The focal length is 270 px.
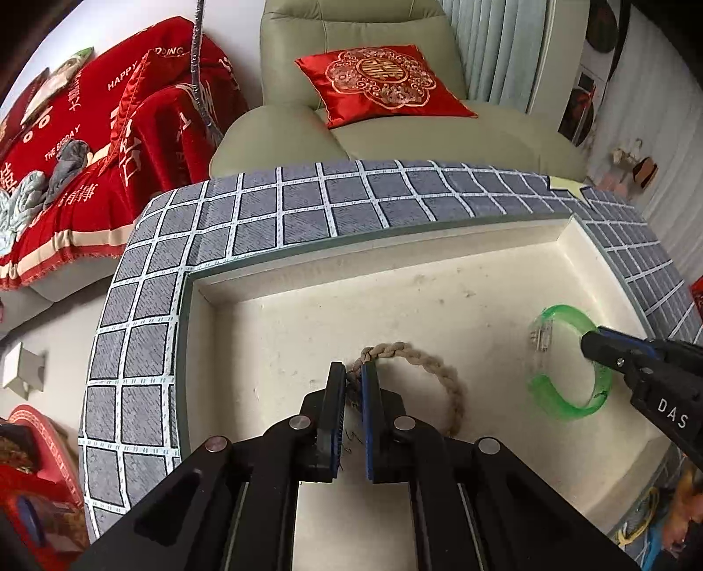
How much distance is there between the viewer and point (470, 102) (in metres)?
0.685

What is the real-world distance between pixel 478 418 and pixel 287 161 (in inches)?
16.68

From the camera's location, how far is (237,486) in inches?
2.40

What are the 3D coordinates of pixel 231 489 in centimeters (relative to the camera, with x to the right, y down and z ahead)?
(-3.5, 5.3, 5.7)

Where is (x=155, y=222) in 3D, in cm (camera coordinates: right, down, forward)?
(-18.9, -7.4, 19.9)

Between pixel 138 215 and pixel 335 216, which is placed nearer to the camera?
pixel 335 216

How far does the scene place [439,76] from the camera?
2.359 feet

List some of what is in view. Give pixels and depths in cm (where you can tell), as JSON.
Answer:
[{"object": "bangle", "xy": [567, 404]}, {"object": "pale green armchair", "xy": [365, 119], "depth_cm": 54.7}, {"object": "grey checked cloth", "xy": [308, 207], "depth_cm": 21.2}, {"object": "braided rope bracelet", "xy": [422, 360]}, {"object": "red throw", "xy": [99, 110]}, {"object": "shallow cream tray", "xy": [440, 281], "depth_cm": 16.4}]

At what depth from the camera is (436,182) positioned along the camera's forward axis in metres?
0.237

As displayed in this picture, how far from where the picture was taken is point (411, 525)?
0.090 m

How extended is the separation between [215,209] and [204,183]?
53 millimetres

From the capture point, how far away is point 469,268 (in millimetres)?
171

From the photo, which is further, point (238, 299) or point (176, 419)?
point (238, 299)

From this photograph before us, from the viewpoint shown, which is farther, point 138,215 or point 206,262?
point 138,215

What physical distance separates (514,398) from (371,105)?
0.666 meters

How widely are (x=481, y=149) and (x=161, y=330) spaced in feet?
2.049

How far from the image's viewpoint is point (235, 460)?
0.216ft

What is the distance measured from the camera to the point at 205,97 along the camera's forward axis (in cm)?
58.7
